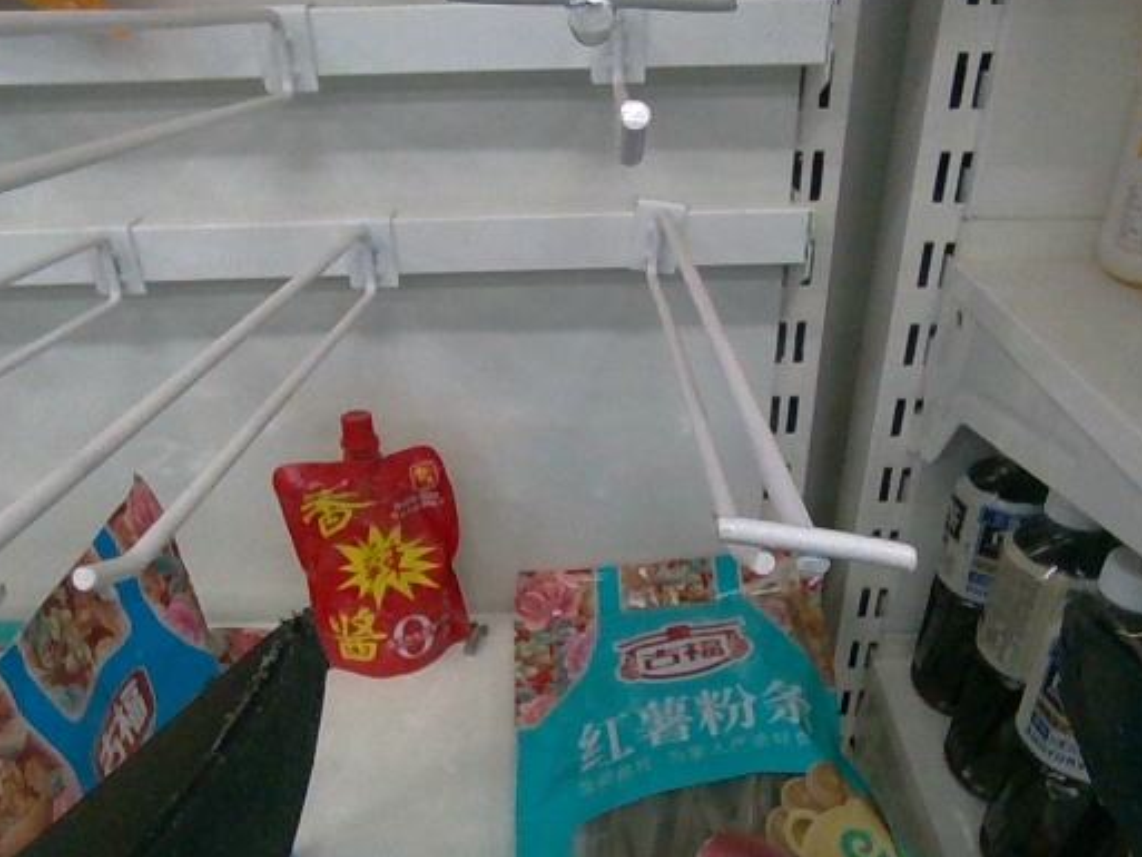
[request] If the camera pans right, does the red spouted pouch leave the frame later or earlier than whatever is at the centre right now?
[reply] earlier
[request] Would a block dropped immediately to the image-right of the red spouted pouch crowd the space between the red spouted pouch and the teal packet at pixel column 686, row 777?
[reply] yes
